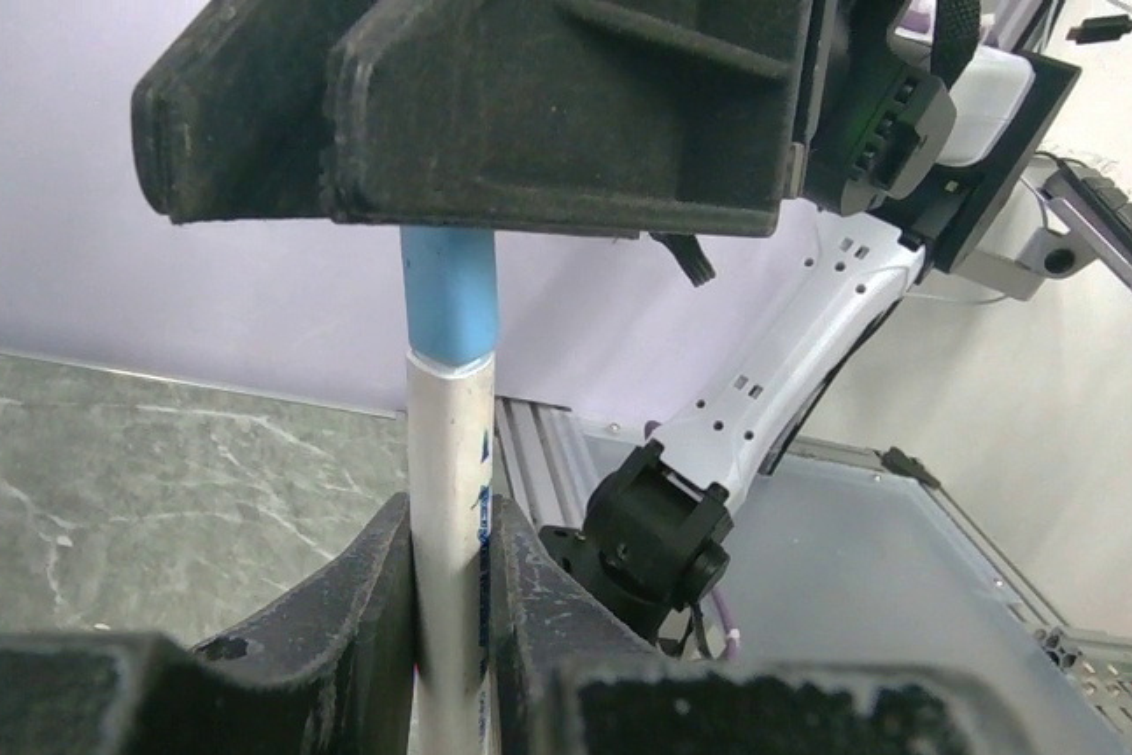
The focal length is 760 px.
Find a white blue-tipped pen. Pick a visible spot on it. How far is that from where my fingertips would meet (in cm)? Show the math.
Where the fingertips would meet: pixel (459, 514), depth ≈ 14.9 cm
White blue-tipped pen: pixel (447, 254), depth ≈ 9.4 cm
Forward = object depth - fingertip depth = 9.4 - 14.9 = -5.5 cm
Right of the fingertips ≈ 0.1 cm
Down from the fingertips ≈ -3.9 cm
Straight-line distance = √(forward² + right² + down²) = √((-5.5)² + 0.1² + (-3.9)²) = 6.7 cm
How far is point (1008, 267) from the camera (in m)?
0.716
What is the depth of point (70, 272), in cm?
63.5
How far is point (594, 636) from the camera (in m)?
0.080
